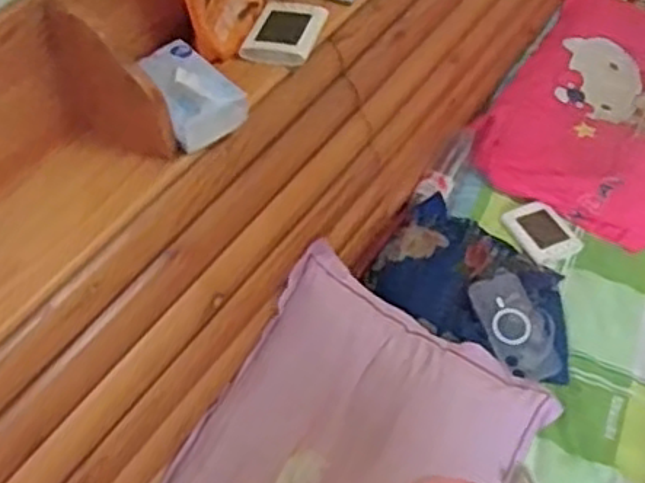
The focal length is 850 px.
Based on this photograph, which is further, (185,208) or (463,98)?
(463,98)

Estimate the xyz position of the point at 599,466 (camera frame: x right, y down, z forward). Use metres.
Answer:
(0.369, 0.299, 1.132)

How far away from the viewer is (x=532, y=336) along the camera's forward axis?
124.0 centimetres

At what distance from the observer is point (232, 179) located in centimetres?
107.9

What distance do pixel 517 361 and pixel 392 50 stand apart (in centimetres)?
50.8

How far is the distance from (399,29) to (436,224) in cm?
32.1

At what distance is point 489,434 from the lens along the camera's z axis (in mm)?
1152

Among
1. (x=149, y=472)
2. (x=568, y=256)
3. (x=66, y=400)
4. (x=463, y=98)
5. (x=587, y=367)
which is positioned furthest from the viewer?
(x=463, y=98)

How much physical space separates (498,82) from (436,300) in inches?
21.64

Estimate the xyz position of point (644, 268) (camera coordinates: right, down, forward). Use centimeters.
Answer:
(51.7, 4.3, 135.1)

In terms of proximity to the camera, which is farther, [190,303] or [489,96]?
[489,96]

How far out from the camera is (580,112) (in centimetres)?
155.0

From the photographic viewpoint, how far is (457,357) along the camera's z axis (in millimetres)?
1200

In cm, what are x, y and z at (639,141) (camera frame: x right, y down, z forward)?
(57.3, -18.0, 151.1)

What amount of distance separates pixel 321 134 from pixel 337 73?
9.3 centimetres

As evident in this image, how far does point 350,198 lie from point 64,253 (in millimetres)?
484

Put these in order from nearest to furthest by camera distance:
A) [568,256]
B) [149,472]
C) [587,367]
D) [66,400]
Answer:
[66,400] → [149,472] → [587,367] → [568,256]

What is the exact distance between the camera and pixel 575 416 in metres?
1.185

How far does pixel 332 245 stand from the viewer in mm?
1296

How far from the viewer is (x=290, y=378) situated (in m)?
1.157

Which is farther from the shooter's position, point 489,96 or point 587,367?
point 489,96

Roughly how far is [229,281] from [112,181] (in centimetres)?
21.1

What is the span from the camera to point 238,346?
116.5 cm
